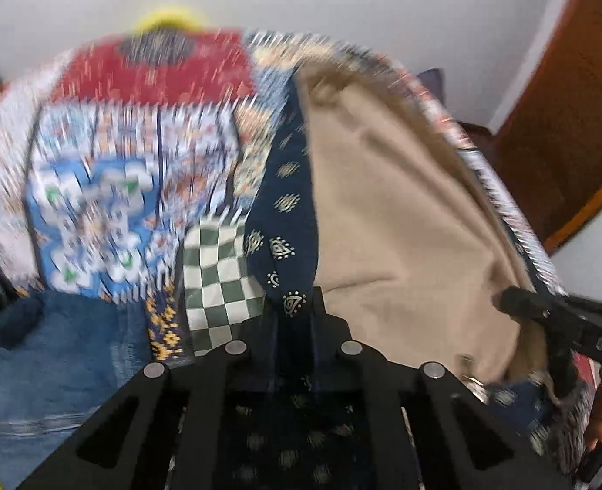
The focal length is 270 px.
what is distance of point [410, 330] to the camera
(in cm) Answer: 15.3 cm
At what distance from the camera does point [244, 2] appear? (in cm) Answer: 64.1 cm
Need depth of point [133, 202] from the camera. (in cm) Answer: 19.7 cm
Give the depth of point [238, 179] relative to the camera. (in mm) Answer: 215 mm
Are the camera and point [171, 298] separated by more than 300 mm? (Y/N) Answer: N
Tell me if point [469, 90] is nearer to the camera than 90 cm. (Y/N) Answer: N
